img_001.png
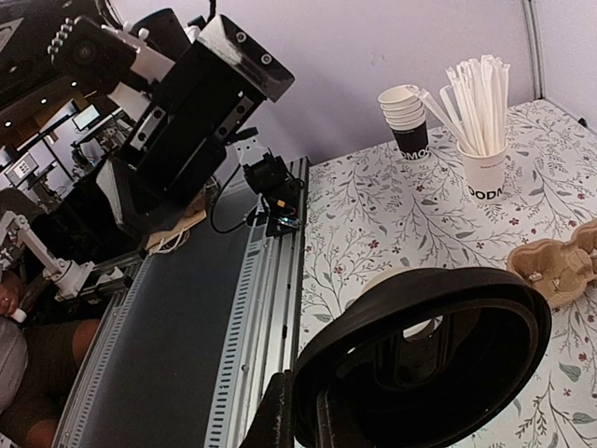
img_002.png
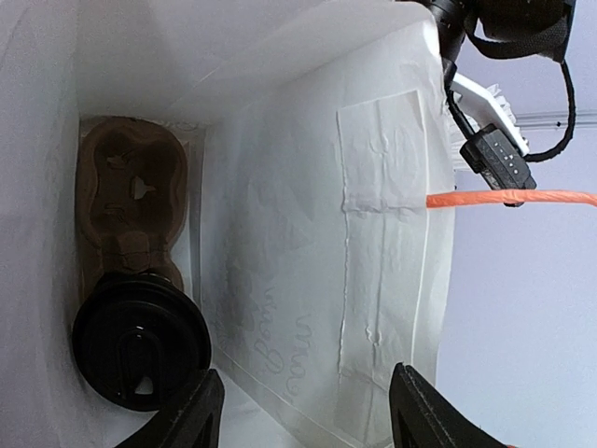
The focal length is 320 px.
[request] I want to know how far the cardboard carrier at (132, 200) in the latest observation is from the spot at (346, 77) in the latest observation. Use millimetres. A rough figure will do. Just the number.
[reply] 218
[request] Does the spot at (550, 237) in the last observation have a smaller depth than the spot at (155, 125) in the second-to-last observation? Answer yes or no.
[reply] No.
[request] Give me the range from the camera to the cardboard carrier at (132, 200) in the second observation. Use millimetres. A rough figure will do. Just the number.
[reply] 264
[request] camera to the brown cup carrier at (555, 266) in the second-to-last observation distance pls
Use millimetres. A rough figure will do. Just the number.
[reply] 337
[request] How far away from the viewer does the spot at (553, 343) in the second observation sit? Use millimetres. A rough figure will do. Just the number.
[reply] 437
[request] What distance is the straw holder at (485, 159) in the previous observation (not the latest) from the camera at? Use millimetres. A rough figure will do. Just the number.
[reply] 425
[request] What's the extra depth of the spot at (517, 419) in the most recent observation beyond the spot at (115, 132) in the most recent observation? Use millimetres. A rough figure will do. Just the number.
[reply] 172
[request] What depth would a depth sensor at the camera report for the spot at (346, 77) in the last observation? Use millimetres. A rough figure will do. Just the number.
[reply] 151
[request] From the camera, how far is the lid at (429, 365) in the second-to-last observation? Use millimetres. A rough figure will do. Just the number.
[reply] 103
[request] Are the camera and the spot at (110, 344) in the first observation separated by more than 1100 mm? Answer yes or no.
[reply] No.
